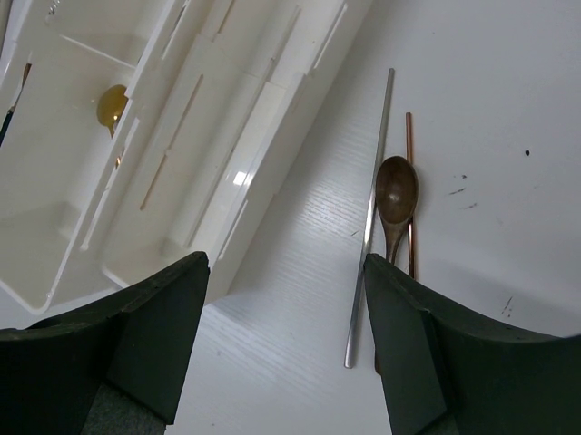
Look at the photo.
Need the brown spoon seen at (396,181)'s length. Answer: roughly 0.068m
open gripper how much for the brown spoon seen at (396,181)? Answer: roughly 0.026m
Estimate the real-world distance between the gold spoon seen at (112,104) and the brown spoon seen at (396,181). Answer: roughly 0.287m
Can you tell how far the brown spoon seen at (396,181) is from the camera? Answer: roughly 0.255m
